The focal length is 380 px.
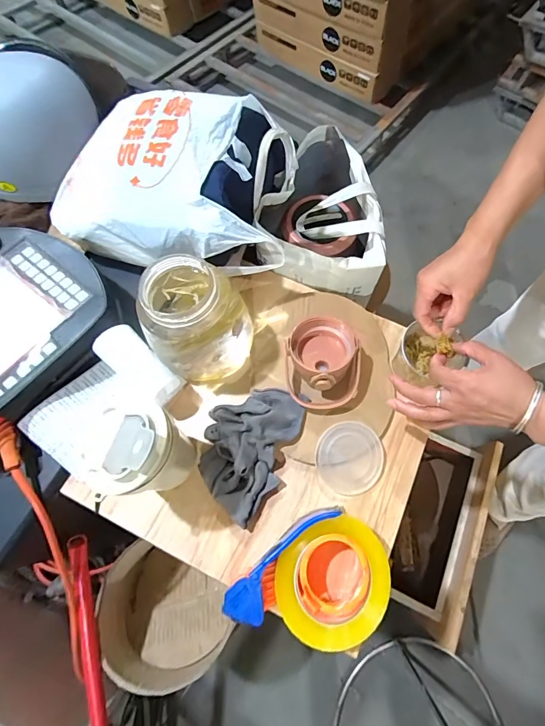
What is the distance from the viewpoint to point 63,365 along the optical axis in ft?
1.71

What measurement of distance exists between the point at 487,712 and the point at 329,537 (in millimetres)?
785

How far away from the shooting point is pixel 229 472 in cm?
49.8

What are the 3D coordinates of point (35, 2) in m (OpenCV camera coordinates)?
(-1.050, -1.644, 1.681)

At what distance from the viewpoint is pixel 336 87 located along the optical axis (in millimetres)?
1366

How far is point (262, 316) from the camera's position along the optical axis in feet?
1.93

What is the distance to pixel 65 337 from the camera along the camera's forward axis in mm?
508

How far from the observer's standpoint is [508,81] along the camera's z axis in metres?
1.31

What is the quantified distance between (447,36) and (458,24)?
0.12 m

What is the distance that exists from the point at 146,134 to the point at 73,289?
0.23 m

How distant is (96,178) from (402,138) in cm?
134.3

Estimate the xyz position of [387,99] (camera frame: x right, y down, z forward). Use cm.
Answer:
(48.1, -109.3, 139.1)

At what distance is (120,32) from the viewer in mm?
1651

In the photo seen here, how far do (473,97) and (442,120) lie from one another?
0.21 metres

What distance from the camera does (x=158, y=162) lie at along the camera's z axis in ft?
1.60

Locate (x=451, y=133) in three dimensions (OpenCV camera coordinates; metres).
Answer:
(0.760, -0.972, 1.408)

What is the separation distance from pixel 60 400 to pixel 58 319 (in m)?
0.11

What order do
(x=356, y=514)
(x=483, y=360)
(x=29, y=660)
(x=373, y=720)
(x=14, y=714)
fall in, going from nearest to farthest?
(x=483, y=360) < (x=356, y=514) < (x=14, y=714) < (x=29, y=660) < (x=373, y=720)

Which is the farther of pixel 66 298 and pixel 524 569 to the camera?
pixel 524 569

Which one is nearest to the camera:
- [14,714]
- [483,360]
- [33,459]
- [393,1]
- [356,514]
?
[483,360]

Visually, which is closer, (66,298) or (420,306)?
(420,306)

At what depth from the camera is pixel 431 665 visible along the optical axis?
86.6 cm

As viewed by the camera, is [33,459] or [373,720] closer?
[33,459]
